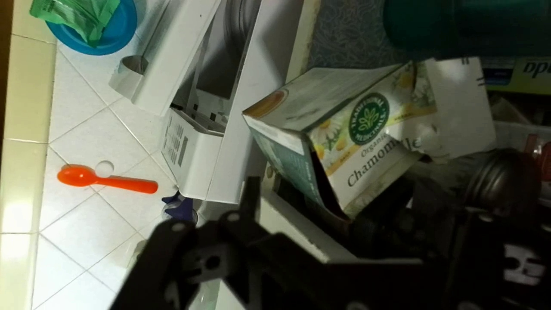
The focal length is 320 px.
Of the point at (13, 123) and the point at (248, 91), the point at (13, 123) is lower.
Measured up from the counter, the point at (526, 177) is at 508 mm.
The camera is 608 mm above the counter.
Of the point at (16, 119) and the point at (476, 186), the point at (16, 119) is lower.
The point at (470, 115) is 495 mm above the counter.
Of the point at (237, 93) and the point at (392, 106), the point at (392, 106) is higher.
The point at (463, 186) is 486 mm above the counter.
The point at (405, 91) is 478 mm above the counter.
